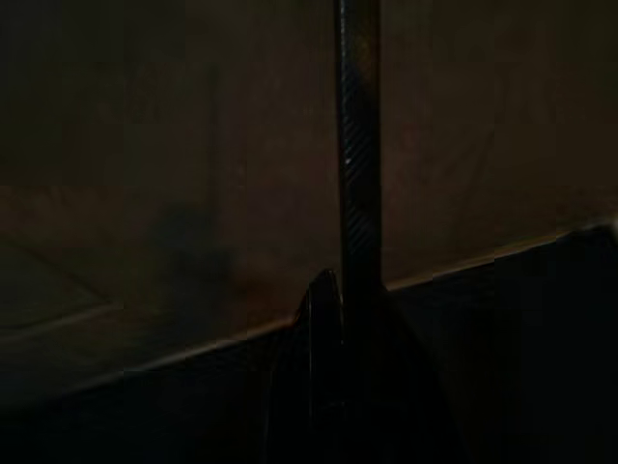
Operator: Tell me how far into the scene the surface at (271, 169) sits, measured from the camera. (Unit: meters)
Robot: That's 0.391 m.
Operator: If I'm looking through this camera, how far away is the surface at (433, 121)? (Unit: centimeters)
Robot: Approximately 39.7 cm.
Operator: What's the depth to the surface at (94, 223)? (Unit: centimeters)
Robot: Roughly 38.6 cm.
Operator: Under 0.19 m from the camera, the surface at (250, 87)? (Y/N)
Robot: N.
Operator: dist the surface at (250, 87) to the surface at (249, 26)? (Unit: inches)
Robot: It comes to 1.9 in.
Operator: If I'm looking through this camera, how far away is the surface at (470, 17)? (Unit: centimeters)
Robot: Its depth is about 30.7 cm.
